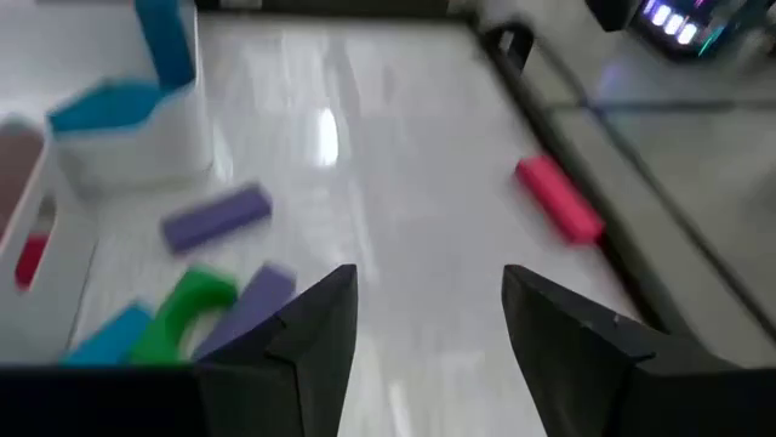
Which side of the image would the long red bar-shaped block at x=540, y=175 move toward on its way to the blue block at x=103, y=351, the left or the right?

Left

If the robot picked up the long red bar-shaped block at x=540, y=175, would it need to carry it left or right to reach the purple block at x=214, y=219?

Left

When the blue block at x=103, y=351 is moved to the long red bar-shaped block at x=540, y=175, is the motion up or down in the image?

Up

